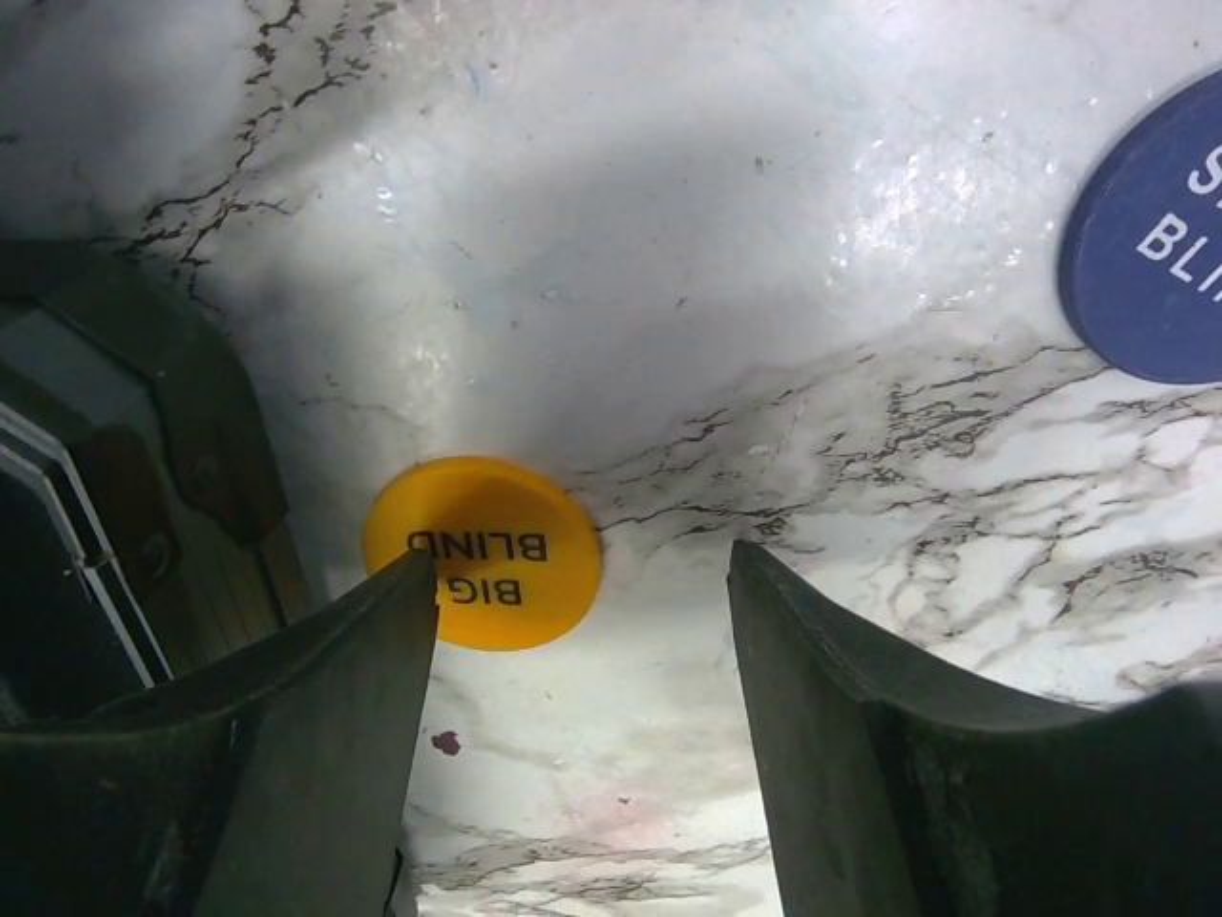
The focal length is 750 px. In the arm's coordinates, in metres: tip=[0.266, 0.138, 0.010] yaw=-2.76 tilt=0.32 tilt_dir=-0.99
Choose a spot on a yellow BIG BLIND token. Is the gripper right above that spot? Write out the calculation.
Yellow BIG BLIND token: at (510, 543)
Going straight down, the gripper lands at: (588, 555)
Error right in the picture ≈ -0.015 m
Error up in the picture ≈ 0.003 m
Picture right, in the arm's axes = (cos(yaw), sin(yaw)) = (cos(-2.76), sin(-2.76)) = (-0.928, -0.372)
Picture up, in the arm's axes = (-sin(yaw), cos(yaw)) = (0.372, -0.928)
Move = error right × picture right + error up × picture up = -0.015 × (-0.928, -0.372) + 0.003 × (0.372, -0.928) = (0.015, 0.003) m
New position = tip + move = (0.266, 0.138) + (0.015, 0.003) = (0.281, 0.141) m
Length of the move = √(0.015² + 0.003²) = 0.015 m
Lined up (within 0.02 m)? 0.015 < 0.02, so yes
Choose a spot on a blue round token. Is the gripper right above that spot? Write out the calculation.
Blue round token: at (1142, 234)
Going straight down, the gripper lands at: (588, 555)
Error right in the picture ≈ 0.085 m
Error up in the picture ≈ 0.065 m
Picture right, in the arm's axes = (cos(yaw), sin(yaw)) = (cos(-2.76), sin(-2.76)) = (-0.928, -0.372)
Picture up, in the arm's axes = (-sin(yaw), cos(yaw)) = (0.372, -0.928)
Move = error right × picture right + error up × picture up = 0.085 × (-0.928, -0.372) + 0.065 × (0.372, -0.928) = (-0.055, -0.092) m
New position = tip + move = (0.266, 0.138) + (-0.055, -0.092) = (0.211, 0.046) m
Length of the move = √((-0.055)² + (-0.092)²) = 0.107 m
Lined up (within 0.02 m)? 0.107 ≥ 0.02, so no
